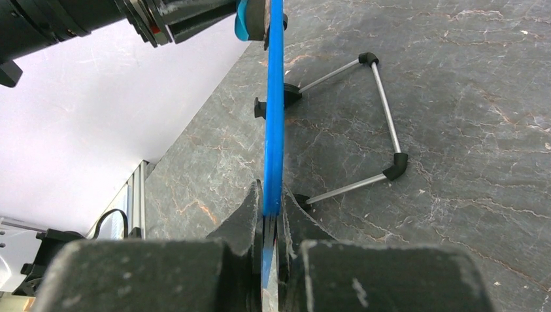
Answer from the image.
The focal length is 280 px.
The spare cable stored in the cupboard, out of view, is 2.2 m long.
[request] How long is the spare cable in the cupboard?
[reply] The spare cable is 2.2 m long.
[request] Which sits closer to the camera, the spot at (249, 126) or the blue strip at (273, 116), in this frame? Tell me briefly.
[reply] Pretty sure it's the blue strip at (273, 116).
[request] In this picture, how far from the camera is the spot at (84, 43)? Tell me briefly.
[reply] That's 526 mm.
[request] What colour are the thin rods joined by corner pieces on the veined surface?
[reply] The thin rods are silver.
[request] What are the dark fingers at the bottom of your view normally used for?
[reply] Gripping and holding objects
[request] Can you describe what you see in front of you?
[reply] My dark gripper fingers are closed around a long blue strip, and a black mechanical arm reaches in from the upper left towards its far end. Behind it is a dark grey surface with pale and brownish veins, where thin silver rods are joined by black corner pieces. A plain pale area fills the left side.
